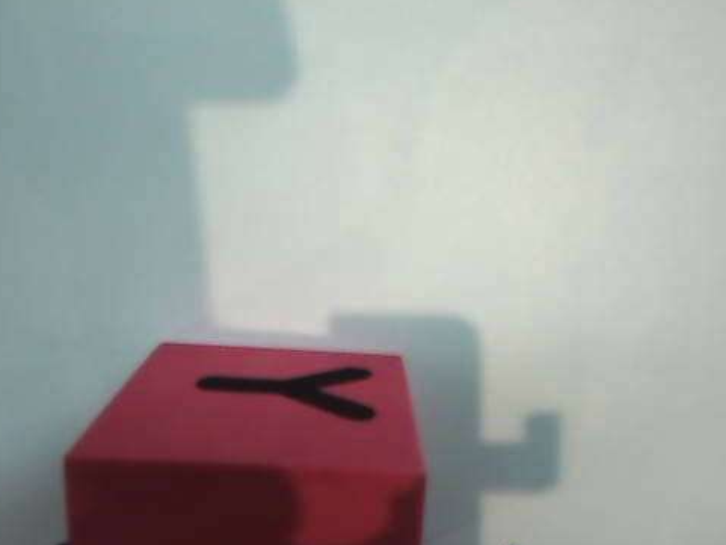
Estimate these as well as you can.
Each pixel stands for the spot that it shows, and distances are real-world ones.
[INFO] est. distance the point at (609, 50) to the point at (616, 172): 1 inch.
[INFO] camera-to-point at (609, 50) distance: 5 inches.
[INFO] camera-to-point at (581, 267) distance: 6 inches.
